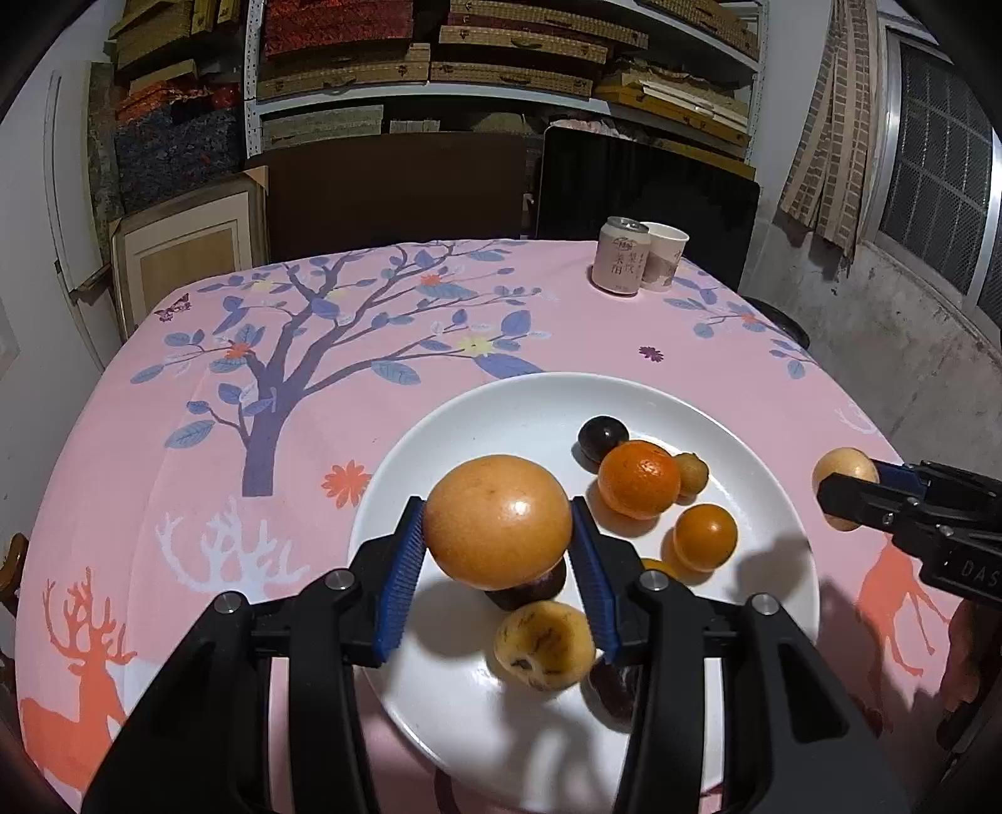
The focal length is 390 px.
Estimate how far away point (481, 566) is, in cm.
9.8
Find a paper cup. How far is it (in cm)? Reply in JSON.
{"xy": [669, 241], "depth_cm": 42.1}
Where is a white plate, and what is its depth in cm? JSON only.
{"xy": [499, 719], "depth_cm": 12.7}
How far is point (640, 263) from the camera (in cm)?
42.4
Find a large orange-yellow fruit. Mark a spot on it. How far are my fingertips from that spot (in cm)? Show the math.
Where the fingertips would meet: at (494, 513), depth ≈ 13.1 cm
Large orange-yellow fruit: at (499, 513), depth ≈ 10.1 cm
Ahead = object depth - fingertip depth = 10.1 - 13.1 = -3.0 cm
Right of the fingertips ≈ 0.1 cm
Down from the fingertips ≈ -0.8 cm
Total distance = √(ahead² + right² + down²) = √((-3.0)² + 0.1² + (-0.8)²) = 3.1 cm
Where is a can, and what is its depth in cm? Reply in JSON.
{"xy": [624, 241], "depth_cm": 40.4}
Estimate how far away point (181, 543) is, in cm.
16.5
